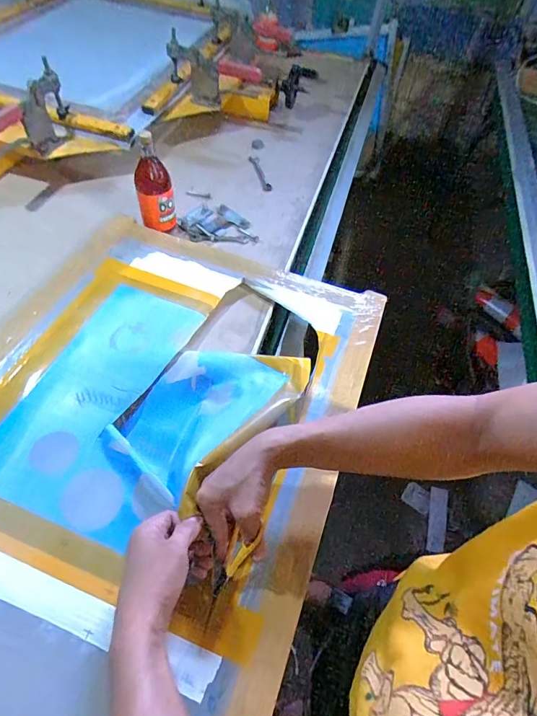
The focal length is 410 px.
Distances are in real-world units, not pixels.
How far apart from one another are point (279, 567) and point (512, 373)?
1718mm

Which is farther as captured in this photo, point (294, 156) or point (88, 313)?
point (294, 156)

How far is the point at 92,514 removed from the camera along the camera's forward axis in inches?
18.56

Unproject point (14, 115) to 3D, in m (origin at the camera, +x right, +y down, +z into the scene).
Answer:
(-0.461, -0.439, 0.744)

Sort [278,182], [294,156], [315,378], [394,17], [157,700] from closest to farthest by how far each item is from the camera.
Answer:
1. [157,700]
2. [315,378]
3. [278,182]
4. [294,156]
5. [394,17]

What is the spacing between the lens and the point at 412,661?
0.33m

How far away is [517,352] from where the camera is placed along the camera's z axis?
174.6 cm

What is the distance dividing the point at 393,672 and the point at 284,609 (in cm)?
14.1

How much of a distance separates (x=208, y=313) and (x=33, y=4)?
1317 millimetres

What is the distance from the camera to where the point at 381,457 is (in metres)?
0.42

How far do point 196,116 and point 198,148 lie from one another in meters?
0.07

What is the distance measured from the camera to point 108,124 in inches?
32.61

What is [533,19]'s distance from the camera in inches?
56.10

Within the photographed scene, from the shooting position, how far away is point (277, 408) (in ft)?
1.83

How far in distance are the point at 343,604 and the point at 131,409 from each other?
0.37m

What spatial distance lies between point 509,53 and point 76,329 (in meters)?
1.99

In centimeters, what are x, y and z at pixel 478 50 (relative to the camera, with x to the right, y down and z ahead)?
(89.1, -130.7, 173.1)

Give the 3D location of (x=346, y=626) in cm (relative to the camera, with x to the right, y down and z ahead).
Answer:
(8.7, 30.1, 45.2)

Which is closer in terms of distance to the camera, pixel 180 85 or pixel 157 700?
pixel 157 700

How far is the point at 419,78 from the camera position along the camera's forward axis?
172.5cm

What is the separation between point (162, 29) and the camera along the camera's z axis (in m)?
1.24

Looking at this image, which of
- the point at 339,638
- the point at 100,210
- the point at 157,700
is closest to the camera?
the point at 157,700

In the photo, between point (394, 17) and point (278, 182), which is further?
point (394, 17)
